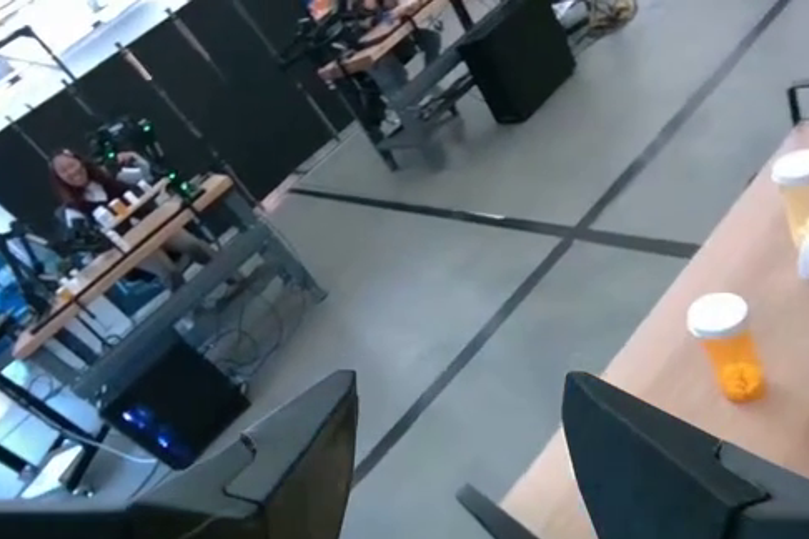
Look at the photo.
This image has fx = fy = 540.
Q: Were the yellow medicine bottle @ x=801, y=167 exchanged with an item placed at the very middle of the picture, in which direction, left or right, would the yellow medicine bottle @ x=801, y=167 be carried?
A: left
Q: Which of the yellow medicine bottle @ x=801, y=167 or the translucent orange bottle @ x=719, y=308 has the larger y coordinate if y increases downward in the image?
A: the translucent orange bottle
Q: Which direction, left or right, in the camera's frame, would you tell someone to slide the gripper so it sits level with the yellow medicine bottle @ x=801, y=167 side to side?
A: right
